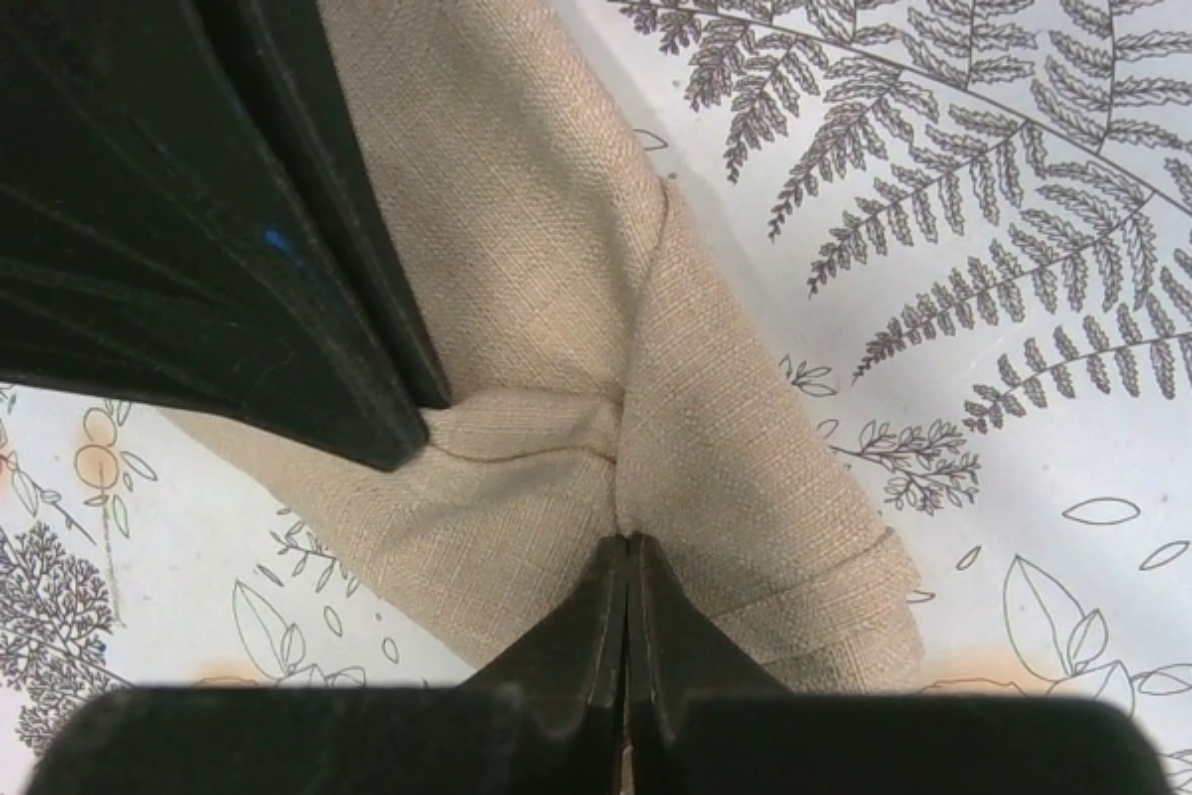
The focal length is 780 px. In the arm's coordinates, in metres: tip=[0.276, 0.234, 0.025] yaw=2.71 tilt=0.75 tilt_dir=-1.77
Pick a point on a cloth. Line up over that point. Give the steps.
Cloth: at (624, 406)
Spot straight below the gripper: (643, 540)
Error right in the image: about 0.000 m
Error up in the image: about 0.029 m
Image right, in the arm's axes = (cos(yaw), sin(yaw)) = (cos(2.71), sin(2.71)) = (-0.908, 0.418)
Image up, in the arm's axes = (-sin(yaw), cos(yaw)) = (-0.418, -0.908)
Move = error right * image right + error up * image up = 0.000 * (-0.908, 0.418) + 0.029 * (-0.418, -0.908) = (-0.012, -0.026) m
New position = tip + move = (0.276, 0.234) + (-0.012, -0.026) = (0.264, 0.208) m
Distance to move = sqrt((-0.012)^2 + (-0.026)^2) = 0.029 m
Already lined up (within 0.02 m)? 0.029 >= 0.02, so no
